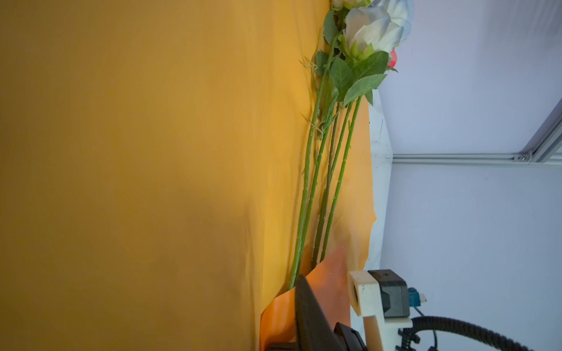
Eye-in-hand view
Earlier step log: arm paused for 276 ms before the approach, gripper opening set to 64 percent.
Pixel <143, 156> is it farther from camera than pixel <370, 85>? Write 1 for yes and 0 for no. 0
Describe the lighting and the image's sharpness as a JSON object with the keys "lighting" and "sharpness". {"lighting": "soft and fairly even", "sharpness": "slightly soft"}
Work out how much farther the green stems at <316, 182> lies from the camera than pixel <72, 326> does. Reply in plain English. Looks like 17.0 cm.
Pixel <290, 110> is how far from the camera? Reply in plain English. Estimated at 21.3 cm.
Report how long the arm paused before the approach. 276 ms
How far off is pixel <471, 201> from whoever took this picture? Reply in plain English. Its depth is about 70.1 cm.
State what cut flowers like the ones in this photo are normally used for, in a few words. Decoration or gifts
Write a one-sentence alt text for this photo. A sideways view of long-stemmed flowers lying on an orange-yellow surface, with robotic equipment near the bottom edge.
